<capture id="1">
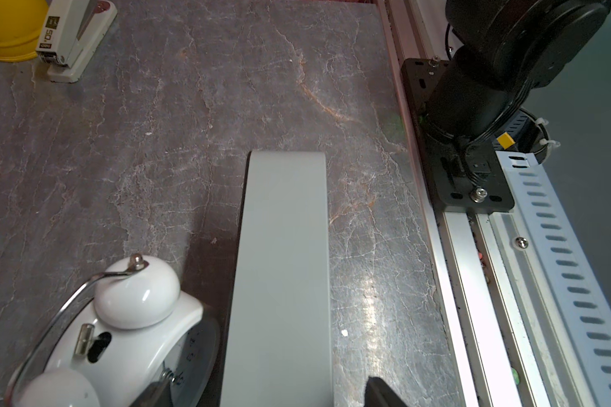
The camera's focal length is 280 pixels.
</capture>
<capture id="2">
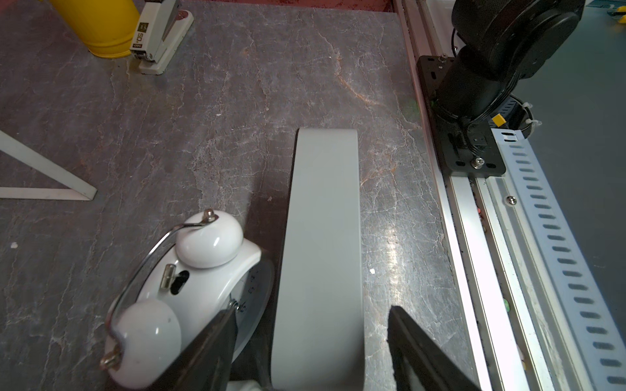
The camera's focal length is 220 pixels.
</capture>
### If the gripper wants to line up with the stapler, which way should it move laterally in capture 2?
left

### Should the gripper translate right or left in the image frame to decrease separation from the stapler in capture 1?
left

